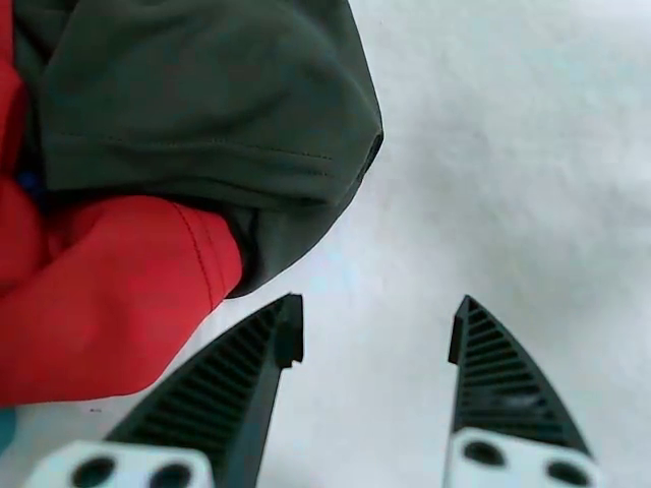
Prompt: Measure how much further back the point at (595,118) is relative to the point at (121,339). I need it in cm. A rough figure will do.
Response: 4

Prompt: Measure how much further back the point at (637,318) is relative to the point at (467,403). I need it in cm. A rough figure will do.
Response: 12

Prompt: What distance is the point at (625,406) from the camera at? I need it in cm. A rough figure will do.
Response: 21

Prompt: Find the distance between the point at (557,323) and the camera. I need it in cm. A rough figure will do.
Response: 21

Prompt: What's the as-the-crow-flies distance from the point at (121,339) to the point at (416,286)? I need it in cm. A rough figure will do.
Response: 12

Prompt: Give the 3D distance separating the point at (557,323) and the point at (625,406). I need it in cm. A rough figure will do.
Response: 5

